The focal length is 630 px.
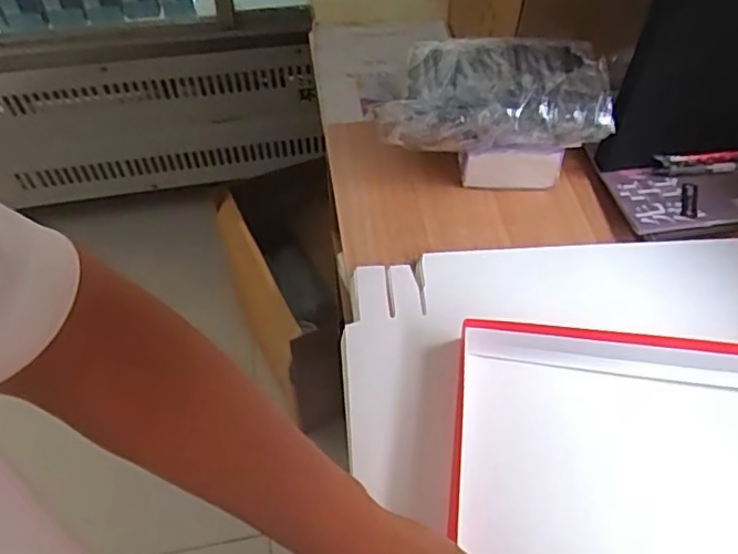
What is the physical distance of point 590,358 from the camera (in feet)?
1.688

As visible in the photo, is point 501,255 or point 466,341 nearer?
point 466,341

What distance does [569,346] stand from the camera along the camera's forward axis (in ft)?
1.691

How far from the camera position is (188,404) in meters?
0.320

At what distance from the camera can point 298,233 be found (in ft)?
4.396

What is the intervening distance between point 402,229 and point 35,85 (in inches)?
41.32

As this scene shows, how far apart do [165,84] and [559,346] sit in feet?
3.694

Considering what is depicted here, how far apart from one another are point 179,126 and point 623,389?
122.3 cm

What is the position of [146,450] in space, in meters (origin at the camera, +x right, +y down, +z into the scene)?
(-0.115, 0.090, 0.333)

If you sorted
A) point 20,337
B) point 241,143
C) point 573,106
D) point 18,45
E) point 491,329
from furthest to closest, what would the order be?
1. point 241,143
2. point 18,45
3. point 573,106
4. point 491,329
5. point 20,337

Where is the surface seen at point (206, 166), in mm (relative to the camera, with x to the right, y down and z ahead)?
(-396, -269, 1557)

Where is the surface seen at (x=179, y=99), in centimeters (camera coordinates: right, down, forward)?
(-41.4, -39.0, 140.3)

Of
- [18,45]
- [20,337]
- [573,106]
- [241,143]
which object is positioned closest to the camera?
[20,337]

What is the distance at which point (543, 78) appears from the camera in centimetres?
61.2

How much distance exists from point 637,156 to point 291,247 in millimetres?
846

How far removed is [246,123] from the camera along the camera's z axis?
1480 mm

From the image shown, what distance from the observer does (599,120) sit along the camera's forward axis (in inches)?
22.91

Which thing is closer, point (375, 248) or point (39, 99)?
point (375, 248)

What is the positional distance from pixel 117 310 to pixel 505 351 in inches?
12.79

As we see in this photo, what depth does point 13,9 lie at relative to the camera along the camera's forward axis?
5.017 feet

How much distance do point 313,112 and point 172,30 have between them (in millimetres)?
342

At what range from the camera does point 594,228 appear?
607mm

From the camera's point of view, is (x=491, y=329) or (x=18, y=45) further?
(x=18, y=45)
